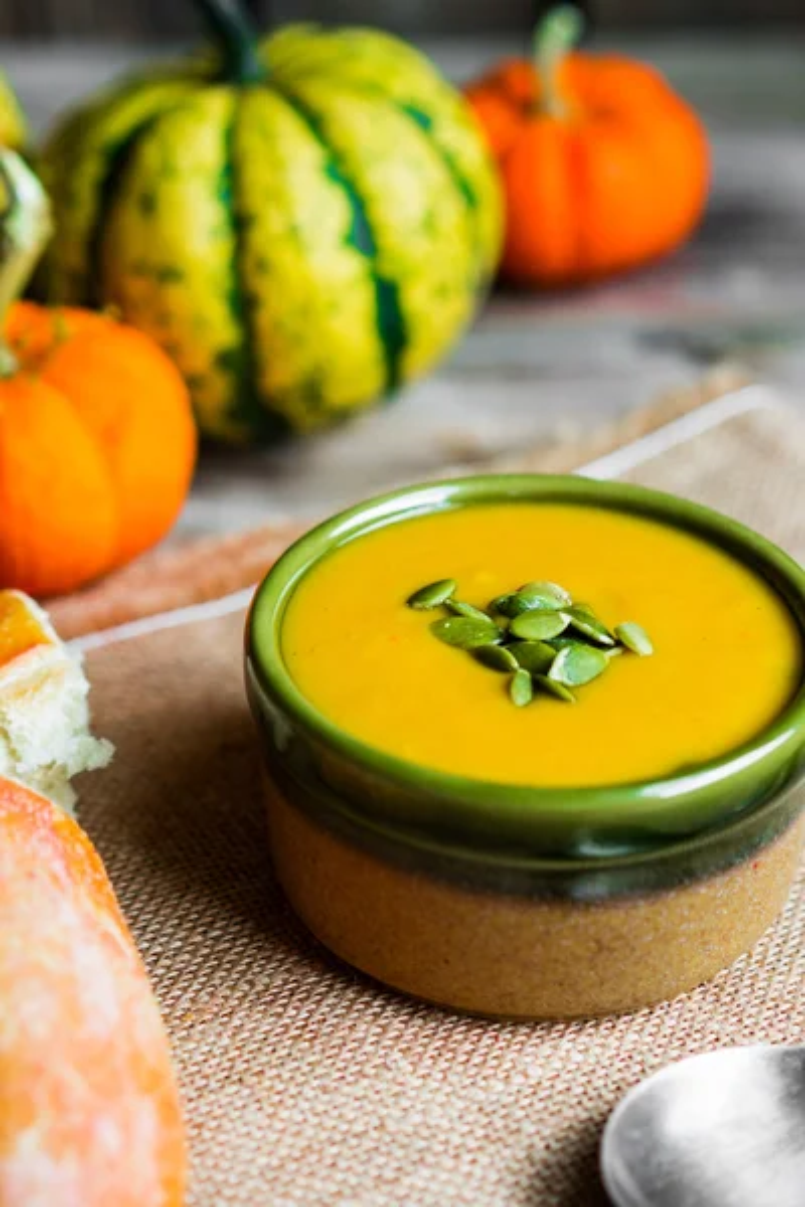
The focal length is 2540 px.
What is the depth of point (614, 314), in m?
0.840
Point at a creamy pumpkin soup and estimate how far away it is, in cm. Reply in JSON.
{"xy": [475, 701], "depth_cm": 48.5}
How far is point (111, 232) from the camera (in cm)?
68.6
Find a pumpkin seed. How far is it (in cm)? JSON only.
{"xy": [532, 600], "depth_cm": 51.2}
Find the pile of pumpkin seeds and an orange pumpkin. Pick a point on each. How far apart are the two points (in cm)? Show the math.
Pile of pumpkin seeds: at (532, 636), depth ~ 49.7 cm
Orange pumpkin: at (588, 159), depth ~ 82.6 cm
Difference across the image ~ 15.5 cm
Depth difference = 82.6 - 49.7 = 32.9 cm
Straight-line distance = sqrt(difference across the image**2 + depth difference**2) = sqrt(15.5**2 + 32.9**2) = 36.4 cm
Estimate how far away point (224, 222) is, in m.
0.679
